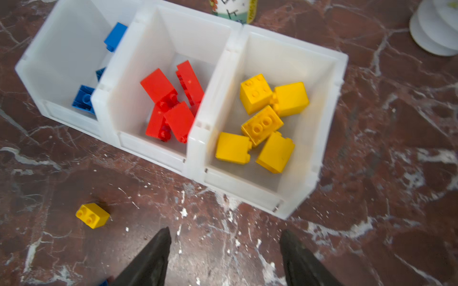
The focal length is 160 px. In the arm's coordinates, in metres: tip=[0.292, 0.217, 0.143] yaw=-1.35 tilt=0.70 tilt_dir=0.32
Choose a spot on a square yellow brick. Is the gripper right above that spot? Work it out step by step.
Square yellow brick: pixel (279, 147)
Where the gripper would land: (230, 205)
Offset right in the image ~ 0.065 m
Offset up in the image ~ 0.069 m
Image right, in the arm's axes = (cos(yaw), sin(yaw)) = (cos(-1.35), sin(-1.35)) = (0.219, -0.976)
Image up, in the arm's axes = (-sin(yaw), cos(yaw)) = (0.976, 0.219)
Move = offset right * image right + offset up * image up = 0.065 * (0.219, -0.976) + 0.069 * (0.976, 0.219) = (0.082, -0.048) m
Goal = tip + move = (0.292, 0.217) + (0.082, -0.048) = (0.374, 0.169) m
Length of the move = sqrt(0.082**2 + (-0.048)**2) = 0.095 m
Lined up (within 0.02 m)? 0.095 >= 0.02, so no
